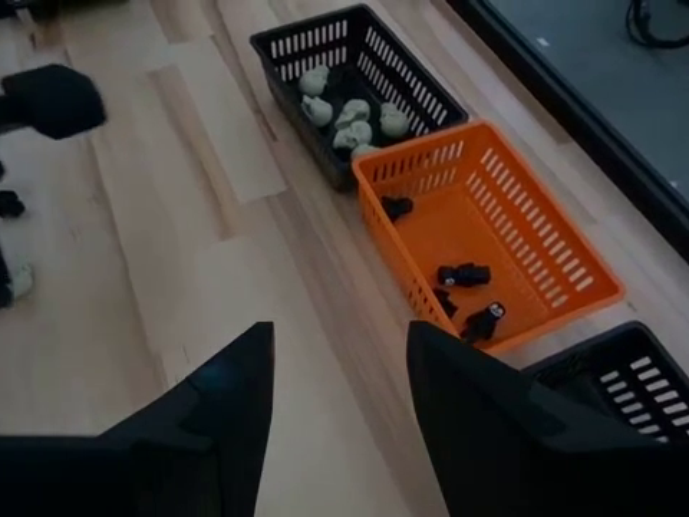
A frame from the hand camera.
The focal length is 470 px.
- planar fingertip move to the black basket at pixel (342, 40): 1 inch right, 4 inches up
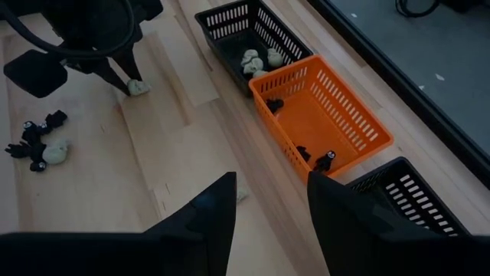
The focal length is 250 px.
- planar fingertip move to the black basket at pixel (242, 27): 1 inch left, 3 inches up
